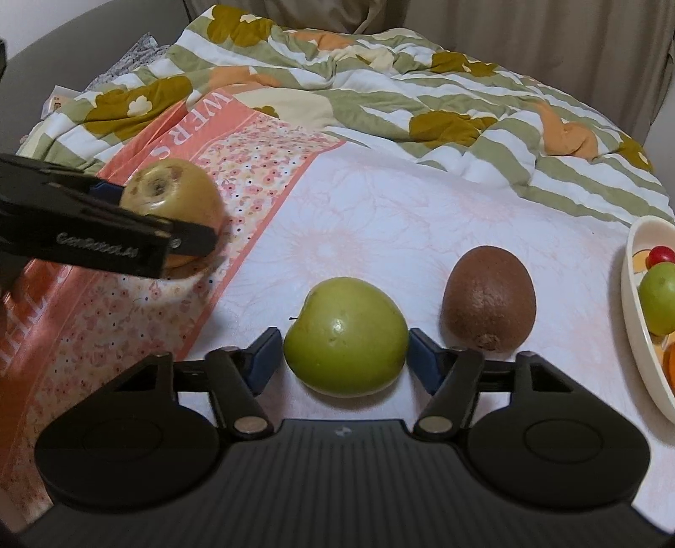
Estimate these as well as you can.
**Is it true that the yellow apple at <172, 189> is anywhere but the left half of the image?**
no

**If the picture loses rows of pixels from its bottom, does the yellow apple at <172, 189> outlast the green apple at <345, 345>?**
yes

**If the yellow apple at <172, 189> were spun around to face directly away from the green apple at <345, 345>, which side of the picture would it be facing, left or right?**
left

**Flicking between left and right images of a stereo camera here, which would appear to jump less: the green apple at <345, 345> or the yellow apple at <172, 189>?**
the yellow apple

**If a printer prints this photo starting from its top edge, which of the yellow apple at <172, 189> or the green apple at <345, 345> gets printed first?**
the yellow apple

